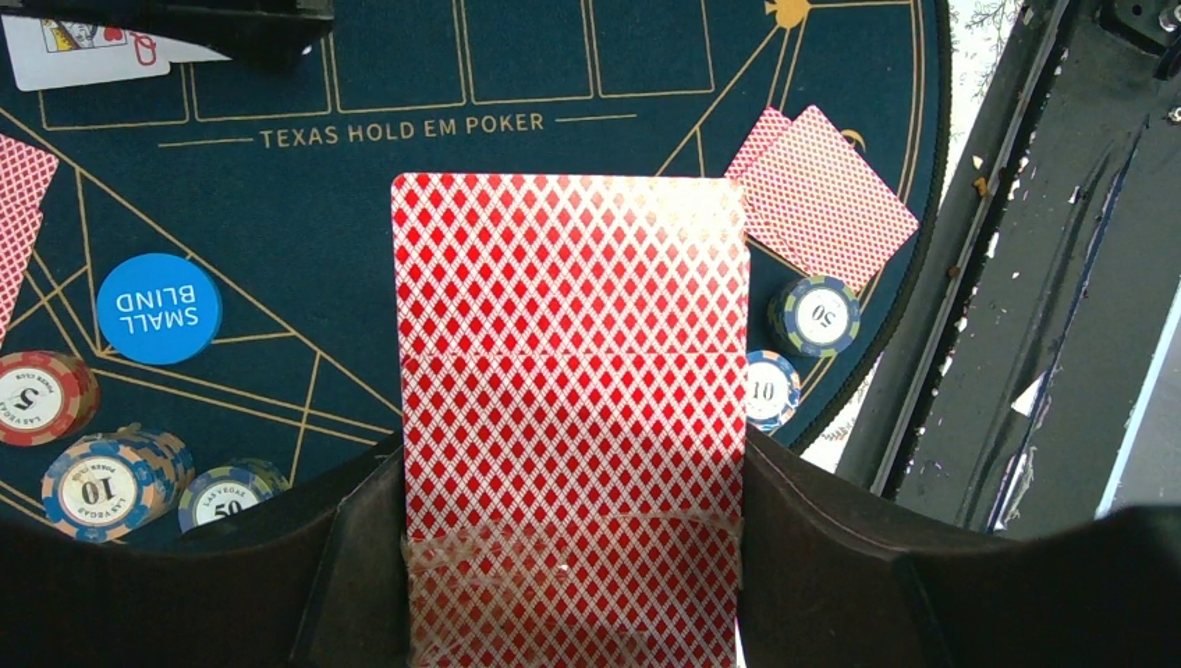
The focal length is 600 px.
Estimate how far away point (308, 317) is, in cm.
28.0
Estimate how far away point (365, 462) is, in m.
0.102
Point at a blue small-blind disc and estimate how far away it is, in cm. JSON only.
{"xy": [158, 305], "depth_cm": 26.6}
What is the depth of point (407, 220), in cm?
10.1
